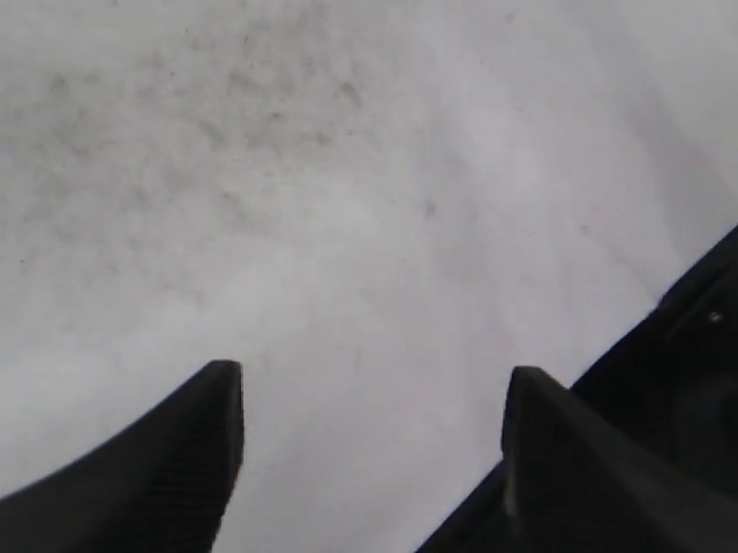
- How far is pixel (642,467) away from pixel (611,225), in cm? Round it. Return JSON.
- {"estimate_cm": 39}
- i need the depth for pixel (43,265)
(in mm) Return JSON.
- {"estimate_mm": 266}
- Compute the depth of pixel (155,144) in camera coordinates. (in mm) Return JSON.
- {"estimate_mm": 309}
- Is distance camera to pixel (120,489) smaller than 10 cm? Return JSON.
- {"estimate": true}
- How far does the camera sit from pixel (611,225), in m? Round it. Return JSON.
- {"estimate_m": 0.43}
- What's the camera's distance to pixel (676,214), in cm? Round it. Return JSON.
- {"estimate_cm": 47}
